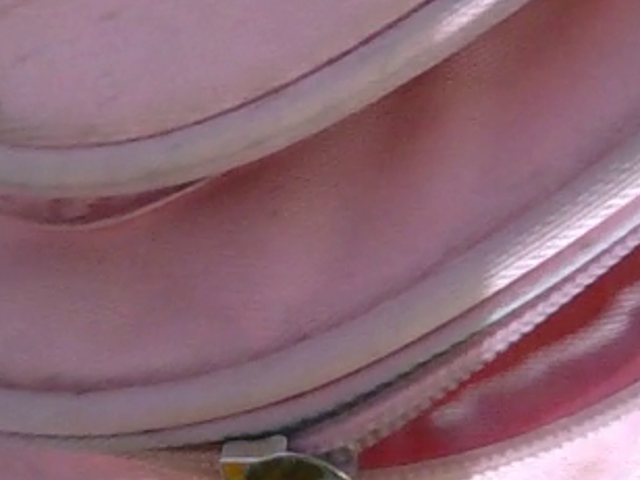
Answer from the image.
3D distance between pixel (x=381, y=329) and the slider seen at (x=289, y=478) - 0.7 inches
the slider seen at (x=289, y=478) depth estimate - 3.3 inches
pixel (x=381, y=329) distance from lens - 3.1 inches
